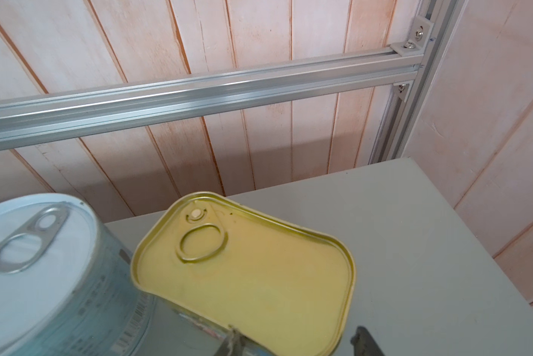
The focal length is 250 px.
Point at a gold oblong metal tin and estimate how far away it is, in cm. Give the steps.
Pixel: (259, 274)
Edge pixels: (157, 222), (346, 319)
Size in pixels = √((346 - 157)² + (319 - 222)²) = 212 px
Physical size ≈ 10.1 cm
Depth = focal length · physical size / size in pixels = 250 · 10.1 / 212 = 11.9 cm
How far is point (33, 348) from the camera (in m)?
0.09
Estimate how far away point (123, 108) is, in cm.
25.2
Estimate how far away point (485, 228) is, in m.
0.32
